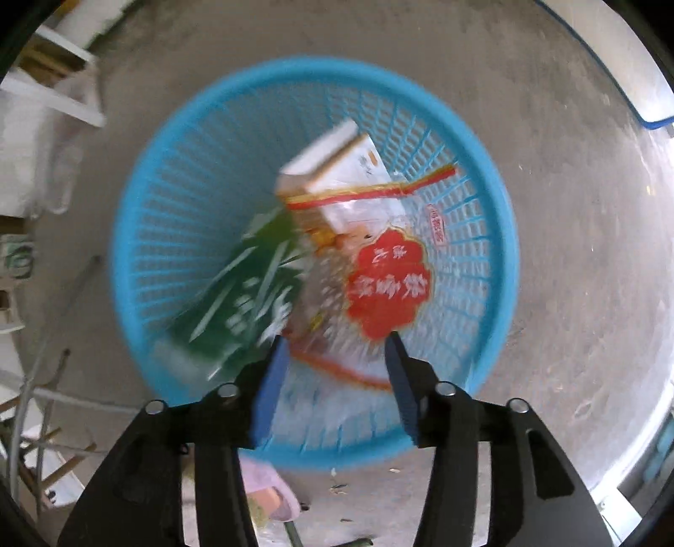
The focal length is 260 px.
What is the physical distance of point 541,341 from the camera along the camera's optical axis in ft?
0.874

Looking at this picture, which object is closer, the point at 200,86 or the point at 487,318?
the point at 487,318

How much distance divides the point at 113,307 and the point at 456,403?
0.394 m

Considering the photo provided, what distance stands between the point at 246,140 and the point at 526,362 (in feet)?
1.344

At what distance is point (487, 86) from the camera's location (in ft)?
0.773

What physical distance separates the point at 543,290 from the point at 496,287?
235 millimetres

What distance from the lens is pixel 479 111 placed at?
0.794 ft

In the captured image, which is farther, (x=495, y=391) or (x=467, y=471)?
(x=495, y=391)

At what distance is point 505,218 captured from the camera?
111 mm

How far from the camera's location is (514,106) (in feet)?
0.773

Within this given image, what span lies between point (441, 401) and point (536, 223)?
1.024ft

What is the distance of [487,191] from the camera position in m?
0.111

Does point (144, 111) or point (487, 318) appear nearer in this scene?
point (487, 318)

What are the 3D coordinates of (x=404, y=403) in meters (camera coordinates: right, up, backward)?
(0.024, -0.042, -0.078)

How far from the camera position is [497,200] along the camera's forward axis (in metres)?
0.111

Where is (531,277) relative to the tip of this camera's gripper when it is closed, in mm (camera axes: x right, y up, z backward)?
(250, 37, -130)

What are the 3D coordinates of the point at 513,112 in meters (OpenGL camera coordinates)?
(0.248, 0.228, -0.237)

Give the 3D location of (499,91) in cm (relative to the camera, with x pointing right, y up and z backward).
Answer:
(23.2, 26.0, -23.5)

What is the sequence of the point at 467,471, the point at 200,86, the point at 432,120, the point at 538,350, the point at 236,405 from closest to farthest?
the point at 467,471, the point at 236,405, the point at 432,120, the point at 200,86, the point at 538,350

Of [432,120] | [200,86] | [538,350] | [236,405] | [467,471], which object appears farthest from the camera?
[538,350]

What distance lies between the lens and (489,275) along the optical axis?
12.4 centimetres

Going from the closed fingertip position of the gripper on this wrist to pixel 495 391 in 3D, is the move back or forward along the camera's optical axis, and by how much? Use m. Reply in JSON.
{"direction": "forward", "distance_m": 0.146}

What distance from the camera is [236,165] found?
0.579 ft

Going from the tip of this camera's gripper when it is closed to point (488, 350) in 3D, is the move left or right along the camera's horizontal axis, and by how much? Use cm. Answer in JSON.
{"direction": "right", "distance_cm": 8.4}

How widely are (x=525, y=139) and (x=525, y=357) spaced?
297 millimetres

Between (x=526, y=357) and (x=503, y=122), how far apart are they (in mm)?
317

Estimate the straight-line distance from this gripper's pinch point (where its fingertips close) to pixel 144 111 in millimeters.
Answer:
383
